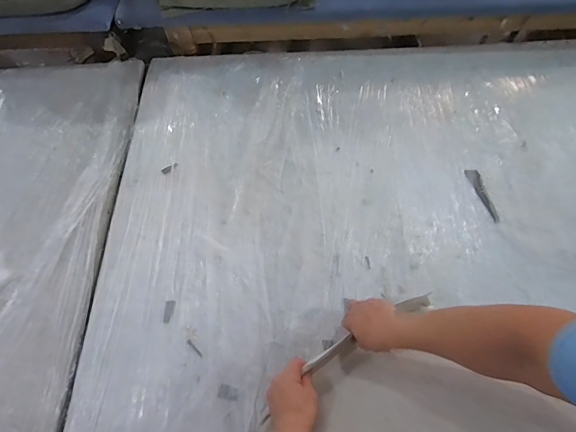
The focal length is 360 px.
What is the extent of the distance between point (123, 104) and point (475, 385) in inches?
44.52

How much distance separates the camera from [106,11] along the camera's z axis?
1.102 metres

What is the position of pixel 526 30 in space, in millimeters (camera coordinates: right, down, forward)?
(811, -631, 1227)

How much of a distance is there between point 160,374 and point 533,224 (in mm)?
923

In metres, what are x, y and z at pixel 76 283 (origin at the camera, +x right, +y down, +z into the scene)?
(-0.503, 0.161, 0.859)

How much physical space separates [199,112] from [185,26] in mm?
330

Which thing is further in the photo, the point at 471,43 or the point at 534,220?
the point at 471,43

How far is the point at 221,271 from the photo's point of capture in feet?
2.774

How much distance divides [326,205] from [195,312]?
40.8 cm

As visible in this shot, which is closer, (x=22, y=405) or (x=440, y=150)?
(x=22, y=405)

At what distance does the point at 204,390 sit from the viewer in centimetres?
73.9

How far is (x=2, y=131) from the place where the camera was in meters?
1.075

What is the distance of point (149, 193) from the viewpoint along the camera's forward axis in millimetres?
960

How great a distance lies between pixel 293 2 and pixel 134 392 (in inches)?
43.44

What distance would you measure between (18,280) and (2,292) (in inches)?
1.53

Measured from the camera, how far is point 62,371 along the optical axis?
0.776 m

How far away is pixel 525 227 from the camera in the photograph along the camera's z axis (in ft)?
2.851

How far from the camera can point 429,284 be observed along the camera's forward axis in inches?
32.04

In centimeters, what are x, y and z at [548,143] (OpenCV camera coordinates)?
(69.9, -19.4, 96.9)

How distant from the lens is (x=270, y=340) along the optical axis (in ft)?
2.538

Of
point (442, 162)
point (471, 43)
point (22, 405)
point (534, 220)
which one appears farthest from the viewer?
point (471, 43)

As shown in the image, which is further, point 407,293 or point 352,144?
point 352,144

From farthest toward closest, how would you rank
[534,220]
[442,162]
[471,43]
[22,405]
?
[471,43] > [442,162] > [534,220] > [22,405]
